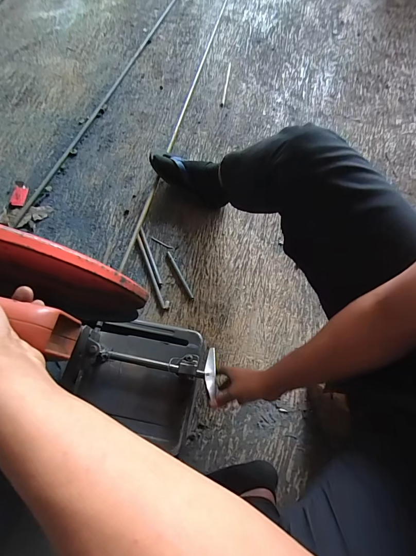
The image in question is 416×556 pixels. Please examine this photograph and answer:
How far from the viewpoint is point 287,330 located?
0.742 metres

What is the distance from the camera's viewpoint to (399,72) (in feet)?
3.784

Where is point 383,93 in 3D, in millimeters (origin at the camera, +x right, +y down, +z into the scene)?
(659, -692, 1095)

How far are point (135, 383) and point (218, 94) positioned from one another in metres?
1.007

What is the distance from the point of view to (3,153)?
93.3 cm

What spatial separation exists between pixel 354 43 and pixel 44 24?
1303 mm

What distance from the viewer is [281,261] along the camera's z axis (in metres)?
0.816

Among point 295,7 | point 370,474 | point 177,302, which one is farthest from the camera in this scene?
point 295,7

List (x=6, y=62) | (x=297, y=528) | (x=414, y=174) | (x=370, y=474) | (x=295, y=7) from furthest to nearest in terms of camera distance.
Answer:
(x=295, y=7) > (x=6, y=62) > (x=414, y=174) > (x=370, y=474) > (x=297, y=528)

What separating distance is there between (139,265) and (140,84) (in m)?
0.745

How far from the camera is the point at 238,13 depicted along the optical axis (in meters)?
1.277

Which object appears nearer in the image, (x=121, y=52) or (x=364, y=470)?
(x=364, y=470)

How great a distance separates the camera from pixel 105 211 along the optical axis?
2.814 ft

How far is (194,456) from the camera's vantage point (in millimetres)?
620

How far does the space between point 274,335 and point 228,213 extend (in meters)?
0.378

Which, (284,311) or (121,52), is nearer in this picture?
(284,311)

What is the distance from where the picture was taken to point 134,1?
51.55 inches

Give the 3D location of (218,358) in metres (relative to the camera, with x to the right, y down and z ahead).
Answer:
(0.026, 0.194, 0.705)

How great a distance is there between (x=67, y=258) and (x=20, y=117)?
1.005 m

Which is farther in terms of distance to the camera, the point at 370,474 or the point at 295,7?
the point at 295,7

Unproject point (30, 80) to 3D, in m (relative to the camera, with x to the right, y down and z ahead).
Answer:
(-0.656, -0.727, 1.075)

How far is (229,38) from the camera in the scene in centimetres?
118.0

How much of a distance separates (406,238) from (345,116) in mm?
851
